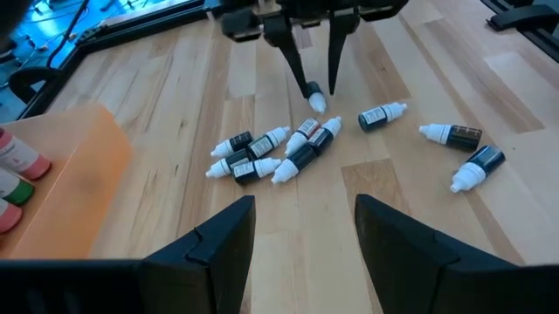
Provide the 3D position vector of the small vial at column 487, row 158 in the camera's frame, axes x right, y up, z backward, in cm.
(16.2, 0.1, -22.0)
